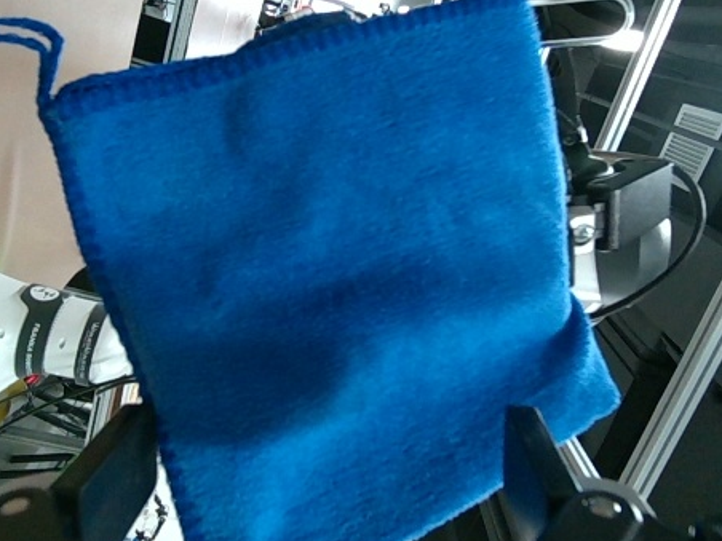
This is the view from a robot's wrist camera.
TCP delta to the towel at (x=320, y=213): Left: 0 cm, then up: 6 cm, then forward: 1 cm.
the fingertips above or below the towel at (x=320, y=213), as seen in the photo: Below.
